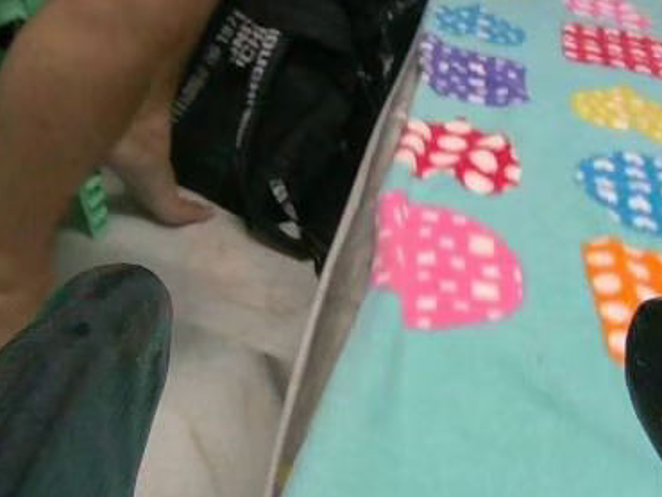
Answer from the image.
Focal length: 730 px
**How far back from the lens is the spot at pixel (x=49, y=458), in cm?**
Approximately 6.4 cm.

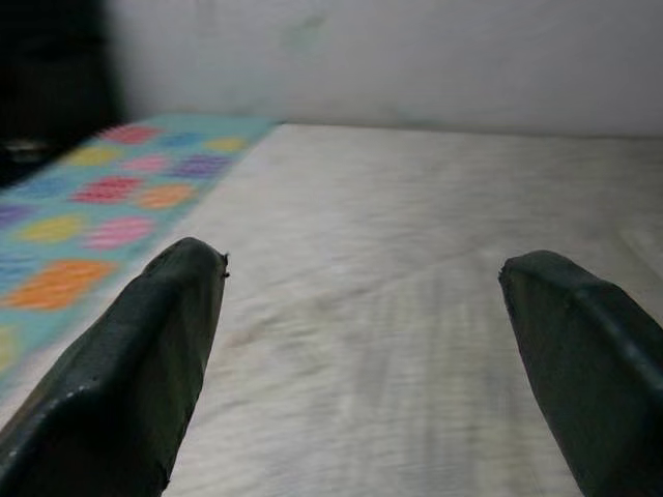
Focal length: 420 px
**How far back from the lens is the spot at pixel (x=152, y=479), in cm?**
Approximately 6.9 cm.

